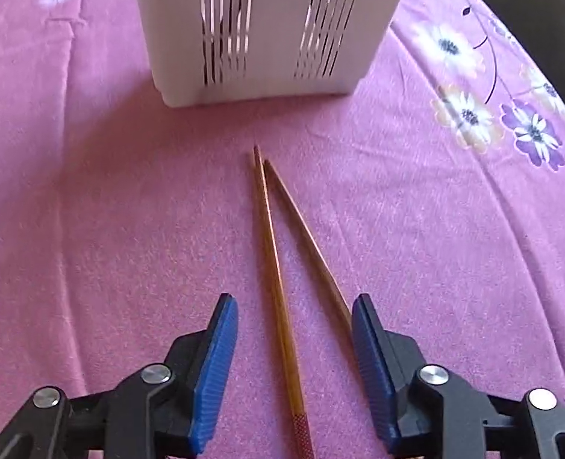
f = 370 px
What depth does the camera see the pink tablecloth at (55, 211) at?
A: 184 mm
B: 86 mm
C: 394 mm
A
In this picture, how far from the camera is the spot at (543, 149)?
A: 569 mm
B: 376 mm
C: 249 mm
C
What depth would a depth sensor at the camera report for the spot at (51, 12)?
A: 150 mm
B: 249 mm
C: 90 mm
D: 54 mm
B
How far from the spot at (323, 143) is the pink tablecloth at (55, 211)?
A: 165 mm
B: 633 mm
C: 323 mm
A
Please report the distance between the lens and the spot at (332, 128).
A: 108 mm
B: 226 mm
B
